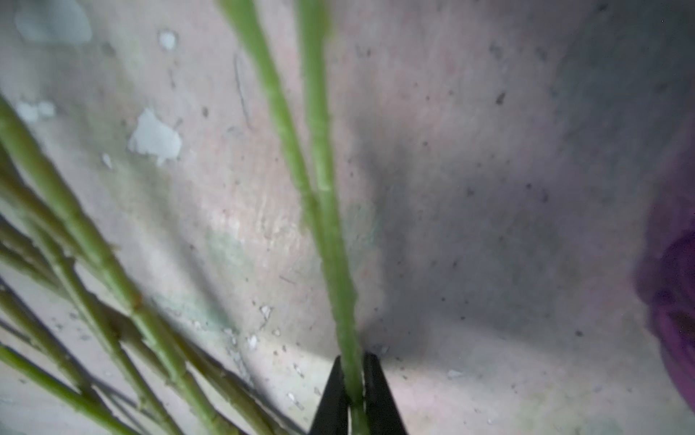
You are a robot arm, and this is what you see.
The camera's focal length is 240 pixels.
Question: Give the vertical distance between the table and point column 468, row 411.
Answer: It's 0.0 cm up.

